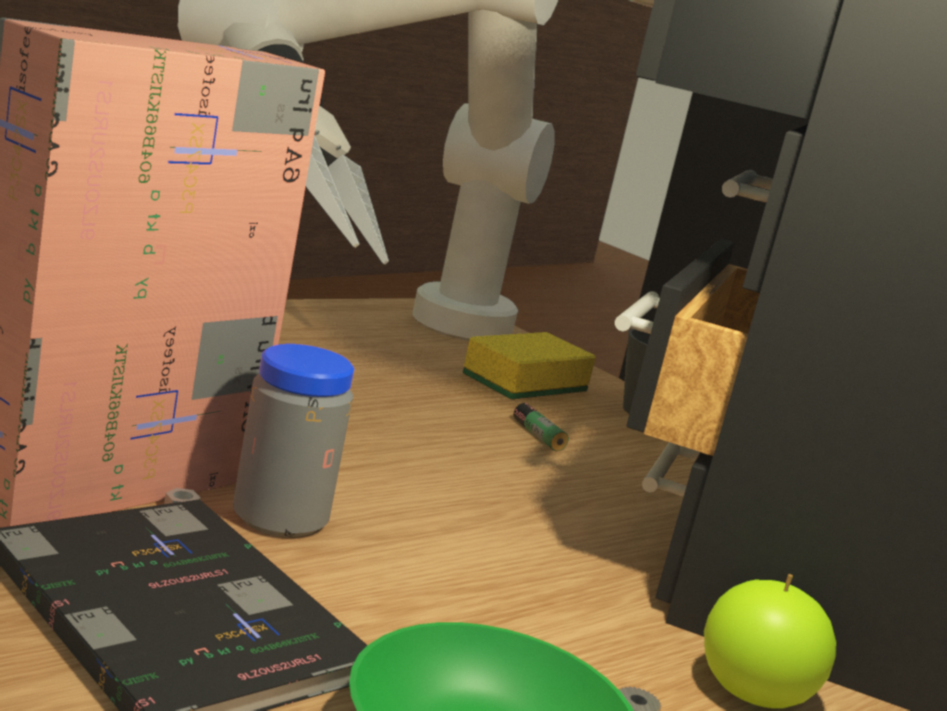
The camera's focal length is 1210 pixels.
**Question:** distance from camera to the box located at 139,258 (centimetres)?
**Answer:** 70.9 cm.

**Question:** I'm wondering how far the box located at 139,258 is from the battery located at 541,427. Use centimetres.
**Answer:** 43.4 cm.

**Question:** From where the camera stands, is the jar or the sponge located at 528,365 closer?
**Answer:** The jar.

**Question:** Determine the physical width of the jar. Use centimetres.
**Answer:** 6.2 cm.

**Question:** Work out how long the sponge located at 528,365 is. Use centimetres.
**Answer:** 13.0 cm.

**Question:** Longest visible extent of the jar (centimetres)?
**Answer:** 12.3 cm.

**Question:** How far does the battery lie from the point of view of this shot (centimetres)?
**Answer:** 104.0 cm.

